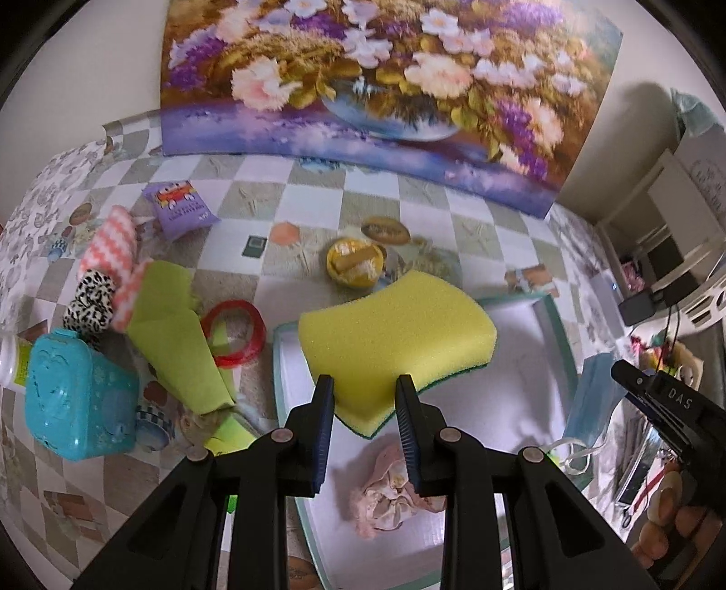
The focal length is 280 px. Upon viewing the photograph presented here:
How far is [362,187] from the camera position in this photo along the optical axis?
304mm

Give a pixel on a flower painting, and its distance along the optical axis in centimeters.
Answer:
(386, 86), 23.9 centimeters

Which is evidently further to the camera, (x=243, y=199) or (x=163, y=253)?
(x=243, y=199)

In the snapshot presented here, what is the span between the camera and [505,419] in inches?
8.89

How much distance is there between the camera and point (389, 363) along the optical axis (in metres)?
0.12

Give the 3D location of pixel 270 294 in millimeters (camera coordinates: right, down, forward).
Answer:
(-80, -15, 233)

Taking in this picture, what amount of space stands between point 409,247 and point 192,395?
0.798 feet

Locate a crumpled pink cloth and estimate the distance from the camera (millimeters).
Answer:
(386, 493), 161 millimeters

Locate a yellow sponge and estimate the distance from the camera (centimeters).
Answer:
[395,334], 12.9 centimeters

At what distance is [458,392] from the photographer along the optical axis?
0.23 meters

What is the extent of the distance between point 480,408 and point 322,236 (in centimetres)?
22.2

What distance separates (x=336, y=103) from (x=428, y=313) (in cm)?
27.6

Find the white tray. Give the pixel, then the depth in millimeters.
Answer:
[551,313], 262 millimeters

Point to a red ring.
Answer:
(236, 331)

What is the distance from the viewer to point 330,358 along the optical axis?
4.98 inches

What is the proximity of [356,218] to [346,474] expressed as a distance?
0.24 metres

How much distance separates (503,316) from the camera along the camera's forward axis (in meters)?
0.27

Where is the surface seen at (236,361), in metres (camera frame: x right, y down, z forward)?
(-0.094, 0.038, 0.191)

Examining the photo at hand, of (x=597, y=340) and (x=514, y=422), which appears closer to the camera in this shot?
(x=514, y=422)

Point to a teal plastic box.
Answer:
(77, 400)

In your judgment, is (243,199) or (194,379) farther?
(243,199)

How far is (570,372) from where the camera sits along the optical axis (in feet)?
0.78

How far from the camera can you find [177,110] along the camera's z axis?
22.8 cm
